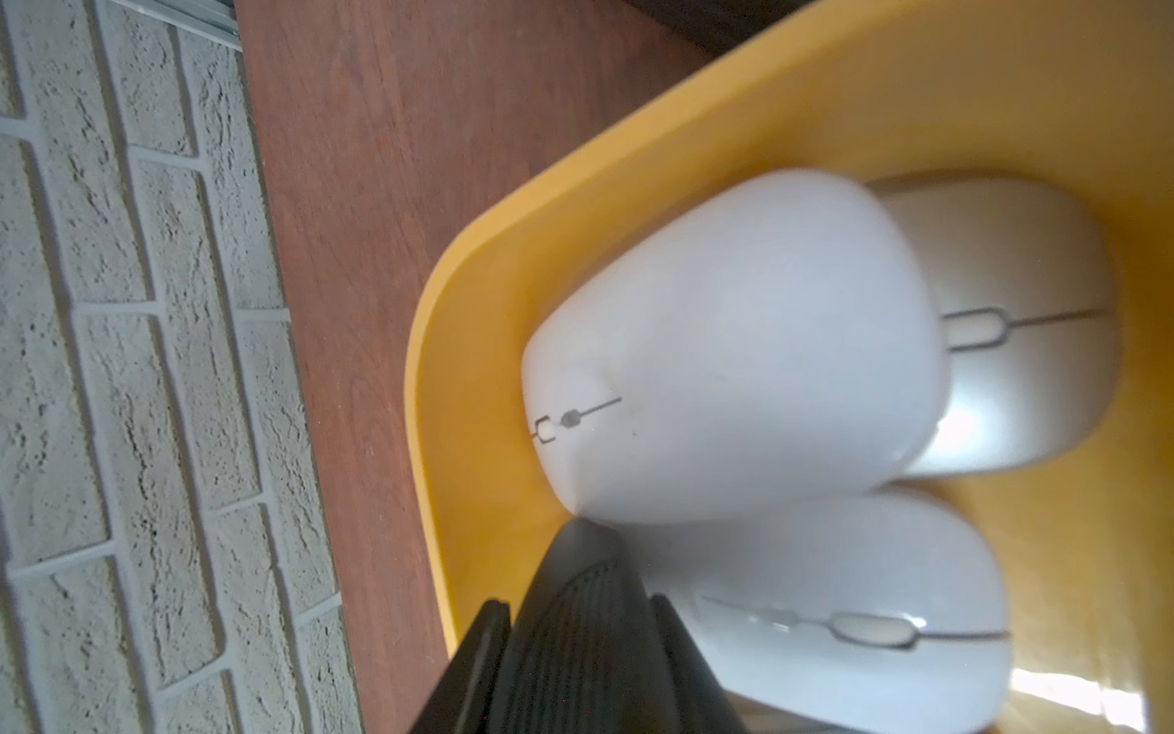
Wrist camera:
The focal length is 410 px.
In standard pixel coordinates, does the silver mouse at [1004, 238] have a smaller x-coordinate than the white mouse at [735, 378]?
(A) no
(B) yes
Answer:
(A) no
If image x increased to the left instead, would the x of the white mouse at [735, 378] minus the x of the silver mouse at [1004, 238] be negative or positive?
(A) positive
(B) negative
Answer:
(A) positive
Using the usual image convention with the origin at the top-left corner, which has a smaller row index: the silver mouse at [1004, 238] or the white mouse at [735, 378]?
(A) the white mouse
(B) the silver mouse
Answer:
(B) the silver mouse
In pixel coordinates with the origin at the top-left and y increasing downward, which has the larger y value: the white mouse at [735, 378] or the silver mouse at [1004, 238]?
(A) the silver mouse
(B) the white mouse
Answer:
(B) the white mouse
